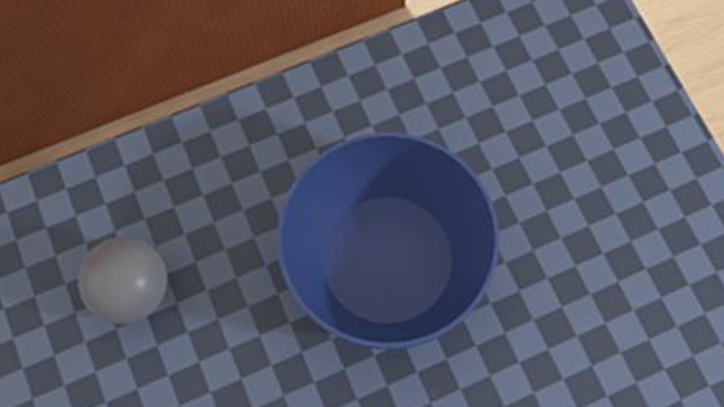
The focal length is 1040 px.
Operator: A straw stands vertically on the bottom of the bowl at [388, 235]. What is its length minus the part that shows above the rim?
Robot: 5.8 cm
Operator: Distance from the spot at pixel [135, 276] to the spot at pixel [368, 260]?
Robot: 15.6 cm
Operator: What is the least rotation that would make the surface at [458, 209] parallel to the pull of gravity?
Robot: 29 deg
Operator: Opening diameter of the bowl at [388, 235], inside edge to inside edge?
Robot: 13.5 cm
